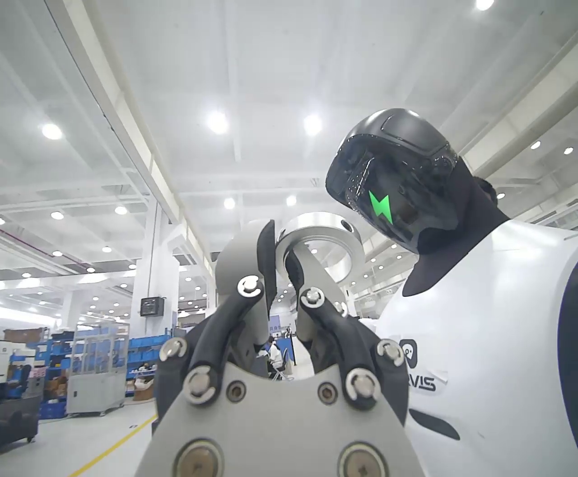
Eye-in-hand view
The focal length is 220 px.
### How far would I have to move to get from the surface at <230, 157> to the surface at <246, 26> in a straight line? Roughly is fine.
260cm

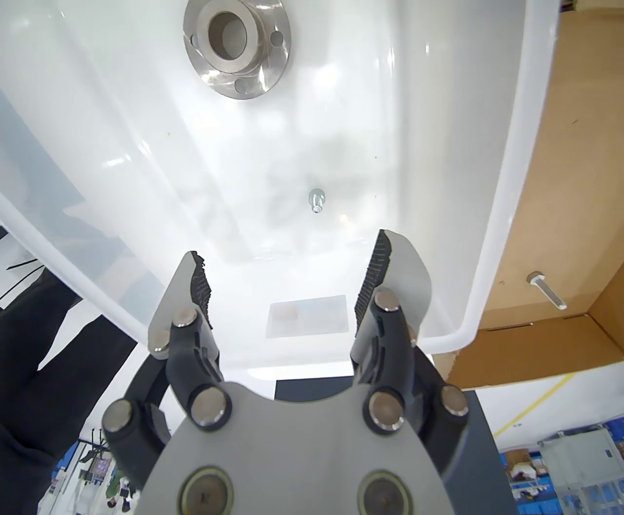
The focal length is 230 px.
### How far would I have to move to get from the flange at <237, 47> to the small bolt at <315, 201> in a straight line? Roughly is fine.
10cm

